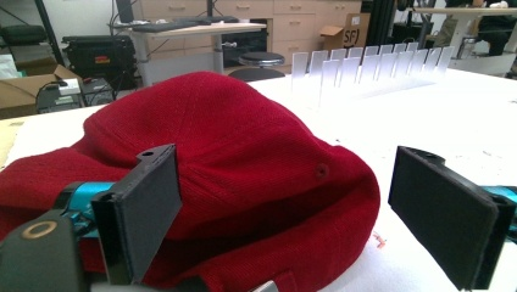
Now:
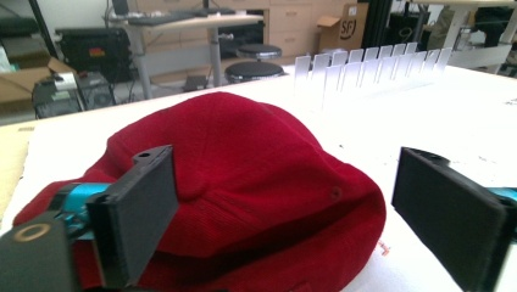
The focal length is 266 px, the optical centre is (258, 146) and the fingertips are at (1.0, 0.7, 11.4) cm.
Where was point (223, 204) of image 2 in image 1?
[195, 178]
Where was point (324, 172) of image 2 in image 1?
[309, 147]
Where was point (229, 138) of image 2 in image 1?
[209, 113]
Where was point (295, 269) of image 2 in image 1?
[277, 255]
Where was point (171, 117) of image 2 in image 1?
[150, 95]
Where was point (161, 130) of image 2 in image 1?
[140, 108]
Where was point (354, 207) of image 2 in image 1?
[345, 193]
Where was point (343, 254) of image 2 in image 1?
[332, 241]
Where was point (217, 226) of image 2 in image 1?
[187, 202]
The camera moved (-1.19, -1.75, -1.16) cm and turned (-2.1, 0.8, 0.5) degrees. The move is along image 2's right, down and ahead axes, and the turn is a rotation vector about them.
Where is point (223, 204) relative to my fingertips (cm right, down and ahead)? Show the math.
Match in image 1: (195, 178)
Lens distortion: small
With the camera's turn undone = (195, 178) rotated by (2.1, -0.8, -0.5) degrees = (192, 169)
Parallax in y = 169 − 204 = -35 px
Pixels from centre = 169 − 146 = 23 px
Depth = (focal length × move down − pixels from centre × move ahead) / parallax = (266 × (-1.75) − 23 × (-1.16)) / (-35) = (-465.5 − (-26.68)) / (-35) = -438.82 / (-35) = 12.5 cm
Right of the camera = (x − centre x) × depth / focal length = (223 − 258) × 12.5 / 266 = -1.6 cm
Down from the camera = (y − centre y) × depth / focal length = (204 − 146) × 12.5 / 266 = 2.7 cm
From the fingertips = (right, down, depth) − fingertips = (-1.6, 2.7, 12.5) − (1.0, 0.7, 11.4) = (-2.6, 2.0, 1.1) cm
Is that point where the fingertips would close? no
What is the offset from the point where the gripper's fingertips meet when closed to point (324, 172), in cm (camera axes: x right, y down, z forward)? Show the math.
Match in image 1: (309, 147)
Lens distortion: small
With the camera's turn undone = (309, 147) rotated by (2.1, -0.8, -0.5) degrees = (305, 137)
Parallax in y = 137 − 172 = -35 px
Pixels from centre = 137 − 146 = -9 px
Depth = (focal length × move down − pixels from centre × move ahead) / parallax = (266 × (-1.75) − (-9) × (-1.16)) / (-35) = (-465.5 − 10.44) / (-35) = -475.94 / (-35) = 13.6 cm
Right of the camera = (x − centre x) × depth / focal length = (324 − 258) × 13.6 / 266 = 3.4 cm
Down from the camera = (y − centre y) × depth / focal length = (172 − 146) × 13.6 / 266 = 1.3 cm
From the fingertips = (right, down, depth) − fingertips = (3.4, 1.3, 13.6) − (1.0, 0.7, 11.4) = (2.4, 0.6, 2.2) cm
Is that point where the fingertips would close? no
